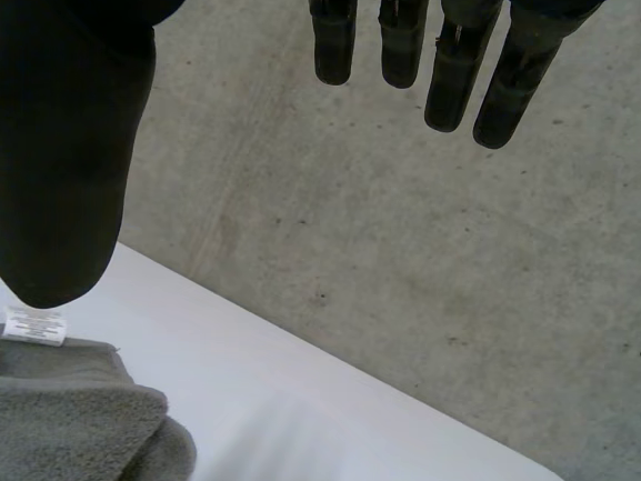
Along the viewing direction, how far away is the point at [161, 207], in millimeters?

718 mm.

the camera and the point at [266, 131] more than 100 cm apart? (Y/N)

N.

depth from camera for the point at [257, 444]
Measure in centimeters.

44.1 cm.

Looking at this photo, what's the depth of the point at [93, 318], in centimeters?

49.8 cm.

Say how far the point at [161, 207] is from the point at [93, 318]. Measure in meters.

0.263 m.

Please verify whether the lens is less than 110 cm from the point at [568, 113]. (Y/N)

Y.

